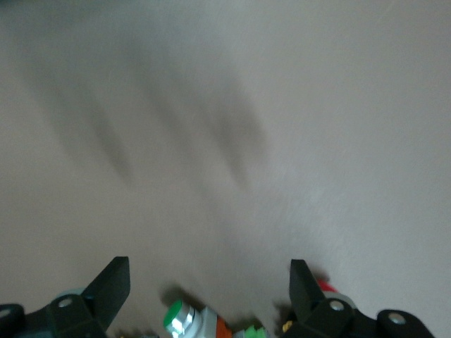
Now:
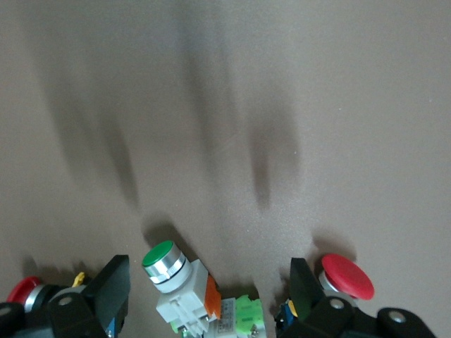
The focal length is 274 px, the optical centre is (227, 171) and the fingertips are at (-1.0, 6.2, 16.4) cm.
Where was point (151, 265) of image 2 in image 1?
[169, 324]
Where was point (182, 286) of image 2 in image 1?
[195, 336]
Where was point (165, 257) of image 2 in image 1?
[178, 314]
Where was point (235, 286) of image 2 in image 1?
[241, 320]
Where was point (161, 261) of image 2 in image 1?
[176, 318]
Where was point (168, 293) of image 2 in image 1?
out of view
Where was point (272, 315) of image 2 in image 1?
[278, 337]
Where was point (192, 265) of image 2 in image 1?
[201, 314]
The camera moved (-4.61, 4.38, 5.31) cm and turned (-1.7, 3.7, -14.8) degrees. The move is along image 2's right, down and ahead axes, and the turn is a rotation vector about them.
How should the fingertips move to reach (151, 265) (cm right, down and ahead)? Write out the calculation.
Match in image 1: (169, 324)
Lens distortion: small
With the camera's turn undone = (169, 324) rotated by (1.7, -3.7, 14.8) degrees = (115, 294)
Disparity in x = 115 − 151 = -36 px
Pixels from centre = 115 − 227 = -112 px
Depth = (focal length × move right − pixels from centre × move ahead) / disparity = (274 × (-4.61) − (-112) × 5.31) / (-36) = (-1263.14 − (-594.72)) / (-36) = -668.42 / (-36) = 18.6 cm
Right of the camera = (x − centre x) × depth / focal length = (151 − 227) × 18.6 / 274 = -5.2 cm
Down from the camera = (y − centre y) × depth / focal length = (265 − 171) × 18.6 / 274 = 6.4 cm
Offset = (right, down, depth) − fingertips = (-5.2, 6.4, 18.6) − (-1.0, 6.2, 16.4) = (-4.2, 0.2, 2.2) cm
If I closed now, would that point be between the fingertips? no
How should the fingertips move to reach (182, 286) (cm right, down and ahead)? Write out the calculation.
Match in image 1: (195, 336)
Lens distortion: small
With the camera's turn undone = (195, 336) rotated by (1.7, -3.7, 14.8) degrees = (138, 312)
Disparity in x = 138 − 182 = -44 px
Pixels from centre = 138 − 227 = -89 px
Depth = (focal length × move right − pixels from centre × move ahead) / disparity = (274 × (-4.61) − (-89) × 5.31) / (-44) = (-1263.14 − (-472.59)) / (-44) = -790.55 / (-44) = 18.0 cm
Right of the camera = (x − centre x) × depth / focal length = (182 − 227) × 18.0 / 274 = -3.0 cm
Down from the camera = (y − centre y) × depth / focal length = (286 − 171) × 18.0 / 274 = 7.6 cm
Offset = (right, down, depth) − fingertips = (-3.0, 7.6, 18.0) − (-1.0, 6.2, 16.4) = (-2.0, 1.4, 1.6) cm
If I closed now, would that point be between the fingertips? maybe
